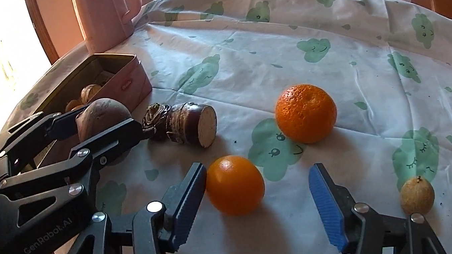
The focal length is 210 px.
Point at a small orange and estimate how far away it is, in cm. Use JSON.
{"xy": [305, 110], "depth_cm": 13.6}
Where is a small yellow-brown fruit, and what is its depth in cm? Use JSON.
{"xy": [418, 196], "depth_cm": 9.1}
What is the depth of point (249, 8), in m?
0.33
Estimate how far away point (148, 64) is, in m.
0.27
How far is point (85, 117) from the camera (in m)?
0.10
